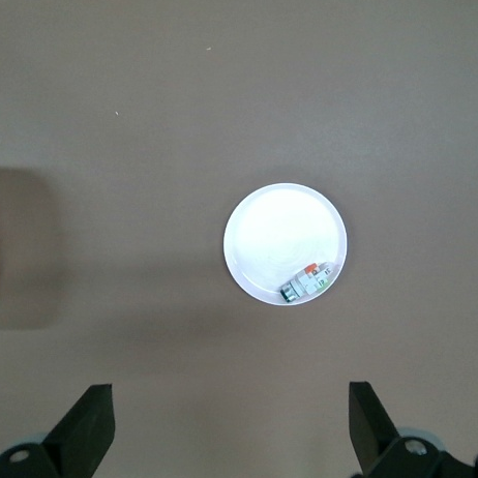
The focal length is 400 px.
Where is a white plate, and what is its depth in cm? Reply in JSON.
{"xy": [284, 228], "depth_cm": 61.1}
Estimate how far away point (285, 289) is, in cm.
60.2
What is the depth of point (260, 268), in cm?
61.7
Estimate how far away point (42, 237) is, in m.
0.63
